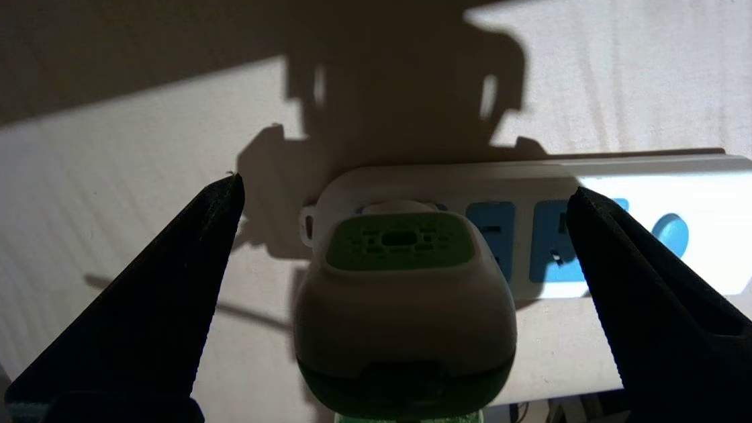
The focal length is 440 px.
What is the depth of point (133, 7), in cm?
16.7
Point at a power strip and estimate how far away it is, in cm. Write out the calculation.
Location: (679, 229)
Endpoints: (535, 161), (538, 298)
Size in the image = sqrt((538 - 535)^2 + (298 - 161)^2) = 137 px
Real size ≈ 5.5 cm
Distance = focal length * real size / size in the image = 440 * 5.5 / 137 = 17.7 cm
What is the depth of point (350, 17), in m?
0.17
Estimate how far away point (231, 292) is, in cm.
21.1
